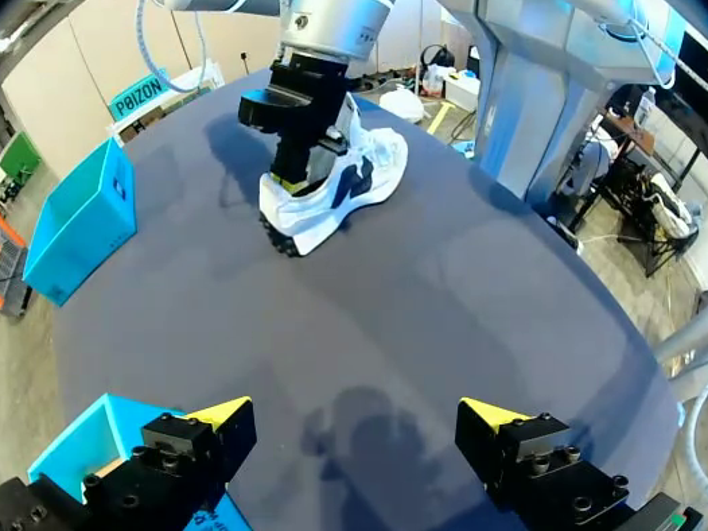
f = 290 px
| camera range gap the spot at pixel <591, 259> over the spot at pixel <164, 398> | 96 centimeters |
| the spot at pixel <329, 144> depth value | 30 centimeters |
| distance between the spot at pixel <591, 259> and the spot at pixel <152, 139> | 219 centimeters |
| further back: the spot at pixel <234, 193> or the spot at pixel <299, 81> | the spot at pixel <234, 193> |
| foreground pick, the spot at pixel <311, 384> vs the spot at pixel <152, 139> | the spot at pixel <311, 384> |
